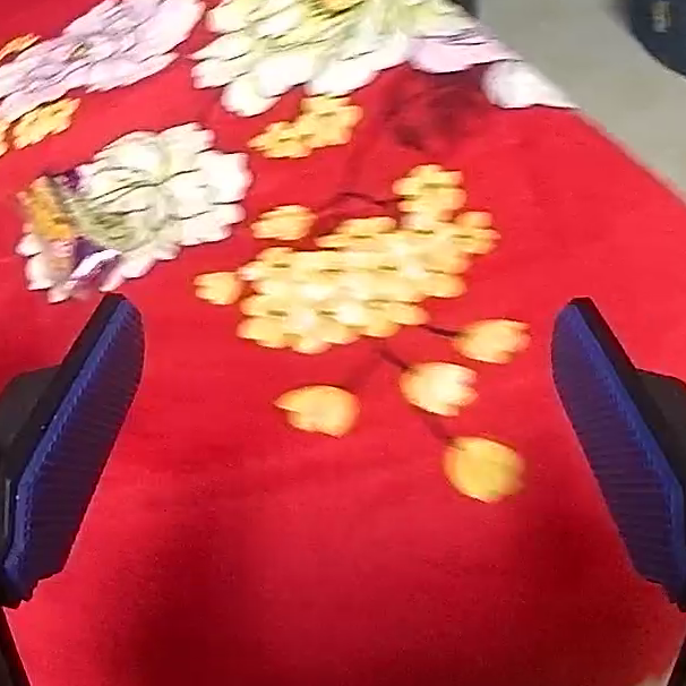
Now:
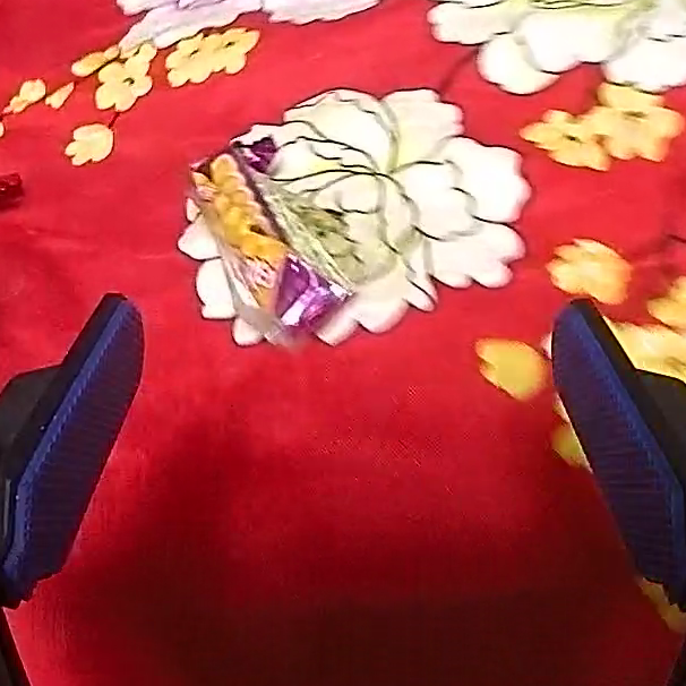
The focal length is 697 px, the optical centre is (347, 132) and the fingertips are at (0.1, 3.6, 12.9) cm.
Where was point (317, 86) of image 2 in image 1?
[116, 133]
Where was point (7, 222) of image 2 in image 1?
out of view
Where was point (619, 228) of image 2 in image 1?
[310, 193]
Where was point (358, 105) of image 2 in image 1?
[142, 141]
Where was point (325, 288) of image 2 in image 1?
[101, 252]
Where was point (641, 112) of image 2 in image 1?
[331, 112]
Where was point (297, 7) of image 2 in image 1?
[108, 79]
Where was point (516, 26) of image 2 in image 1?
[252, 68]
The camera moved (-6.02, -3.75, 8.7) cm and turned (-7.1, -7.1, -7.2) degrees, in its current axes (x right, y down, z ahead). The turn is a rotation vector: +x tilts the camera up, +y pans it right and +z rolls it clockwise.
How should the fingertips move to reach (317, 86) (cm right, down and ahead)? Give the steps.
Match in image 1: (116, 133)
Lens distortion: too large to triangulate
Depth by eye: about 26.8 cm
Right of the camera = (x - centre x) * depth / focal length = (317 - 347) * 26.8 / 697 = -1.2 cm
Down from the camera = (y - centre y) * depth / focal length = (86 - 132) * 26.8 / 697 = -1.8 cm
Offset = (right, down, depth) - fingertips = (-1.2, -1.8, 26.8) - (0.1, 3.6, 12.9) = (-1.3, -5.4, 13.9) cm
Between the fingers? no
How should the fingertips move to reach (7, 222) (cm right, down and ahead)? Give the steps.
Match in image 1: out of view, so can't triangulate
Depth by eye: about 24.3 cm
Right of the camera: about -13.1 cm
Down from the camera: about 3.4 cm
Offset = (right, down, depth) - fingertips = (-13.1, 3.4, 24.3) - (0.1, 3.6, 12.9) = (-13.2, -0.2, 11.4) cm
Between the fingers? no
